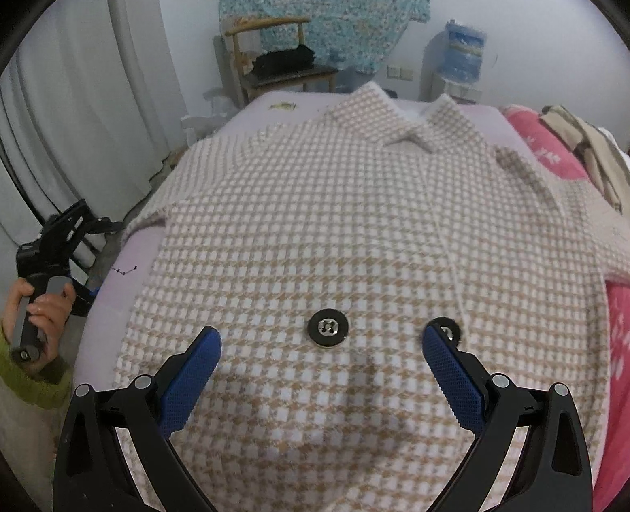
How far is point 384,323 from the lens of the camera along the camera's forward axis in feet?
0.530

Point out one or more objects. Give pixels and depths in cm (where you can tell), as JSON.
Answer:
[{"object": "wooden chair", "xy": [273, 23]}, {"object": "dark metal button", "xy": [327, 328], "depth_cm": 16.1}, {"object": "lilac bed", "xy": [252, 117], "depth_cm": 42.5}, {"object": "houndstooth coat", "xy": [357, 222], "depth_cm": 21.5}]

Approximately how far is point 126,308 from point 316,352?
170 millimetres

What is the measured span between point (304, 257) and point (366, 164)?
142 millimetres

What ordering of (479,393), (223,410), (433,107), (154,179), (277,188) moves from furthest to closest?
1. (154,179)
2. (433,107)
3. (277,188)
4. (223,410)
5. (479,393)

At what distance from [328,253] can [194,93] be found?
1554mm

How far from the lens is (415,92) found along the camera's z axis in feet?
4.429

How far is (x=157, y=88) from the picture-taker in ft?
3.185

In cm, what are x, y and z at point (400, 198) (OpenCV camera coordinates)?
(8.2, -5.6, 22.8)

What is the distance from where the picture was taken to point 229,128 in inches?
16.10

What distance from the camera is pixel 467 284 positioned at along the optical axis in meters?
0.172

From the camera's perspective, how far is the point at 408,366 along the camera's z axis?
0.140m

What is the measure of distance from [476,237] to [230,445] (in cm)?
25.6

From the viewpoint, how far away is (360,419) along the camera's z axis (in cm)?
12.2

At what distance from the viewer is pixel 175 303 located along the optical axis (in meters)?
0.184

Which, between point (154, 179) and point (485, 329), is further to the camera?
point (154, 179)

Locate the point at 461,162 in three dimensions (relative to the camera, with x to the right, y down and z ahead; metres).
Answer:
(0.187, -0.122, 0.267)

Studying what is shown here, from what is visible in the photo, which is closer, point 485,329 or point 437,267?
point 485,329
